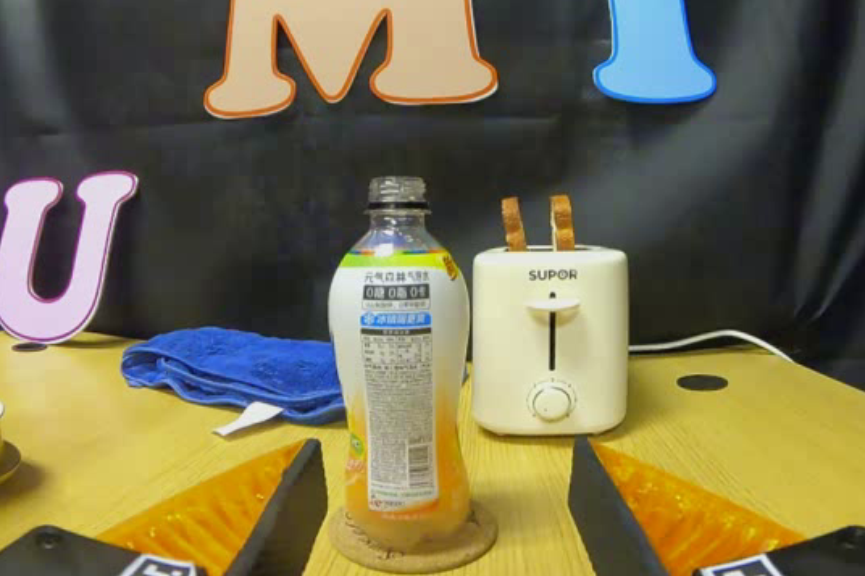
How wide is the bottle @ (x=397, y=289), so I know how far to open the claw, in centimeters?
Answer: 5.8 cm
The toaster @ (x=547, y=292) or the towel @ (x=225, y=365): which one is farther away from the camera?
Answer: The towel
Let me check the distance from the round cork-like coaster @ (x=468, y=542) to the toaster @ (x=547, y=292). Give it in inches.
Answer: 8.8 in
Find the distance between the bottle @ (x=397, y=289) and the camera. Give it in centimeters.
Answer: 22.0 cm
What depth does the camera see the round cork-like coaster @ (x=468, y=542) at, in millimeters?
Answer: 243 mm
